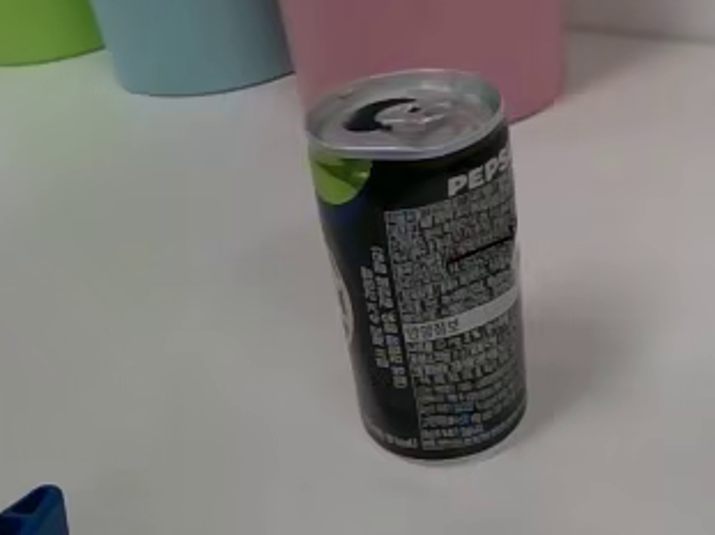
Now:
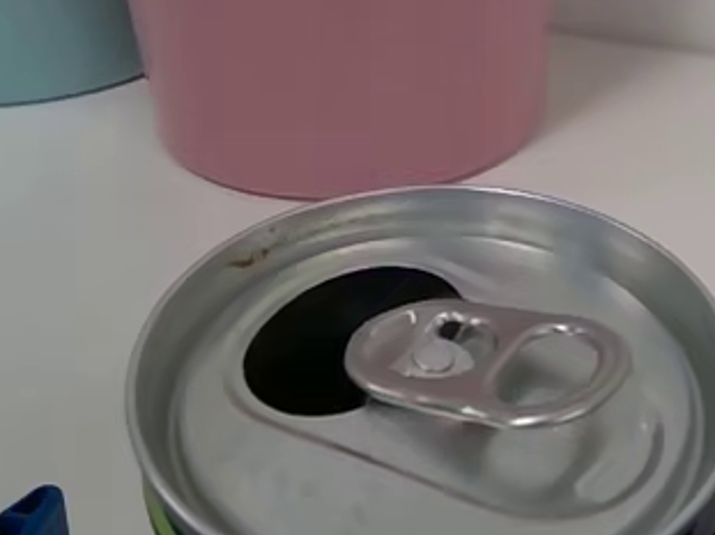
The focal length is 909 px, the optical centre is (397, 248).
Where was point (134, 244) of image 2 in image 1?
[286, 169]
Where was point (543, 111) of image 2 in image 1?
[562, 84]
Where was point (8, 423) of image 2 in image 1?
[219, 255]
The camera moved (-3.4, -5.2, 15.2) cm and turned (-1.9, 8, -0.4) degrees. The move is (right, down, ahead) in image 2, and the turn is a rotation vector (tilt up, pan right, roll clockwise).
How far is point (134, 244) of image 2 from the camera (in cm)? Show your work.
Same point in image 1: (286, 169)
Lens distortion: small
Without the rotation = (286, 169) rotated by (1.9, -8, 0.4) degrees = (154, 135)
Shift in y = 135 − 244 = -109 px
Pixels from centre = 135 − 248 = -113 px
Depth = (focal length × move down − pixels from centre × move ahead) ÷ shift = (909 × (-5.2) − (-113) × 15.2) ÷ (-109) = (-4726.8 − (-1717.6)) ÷ (-109) = -3009.2 ÷ (-109) = 27.6 cm
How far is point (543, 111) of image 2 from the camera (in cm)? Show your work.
Same point in image 1: (562, 84)
Lens distortion: small
Without the rotation = (562, 84) rotated by (1.9, -8, 0.4) degrees = (435, 56)
Shift in x = 435 − 543 = -108 px
Pixels from centre = 435 − 397 = 38 px
Depth = (focal length × move right − pixels from centre × move ahead) ÷ shift = (909 × (-3.4) − 38 × 15.2) ÷ (-108) = (-3090.6 − 577.6) ÷ (-108) = -3668.2 ÷ (-108) = 34.0 cm
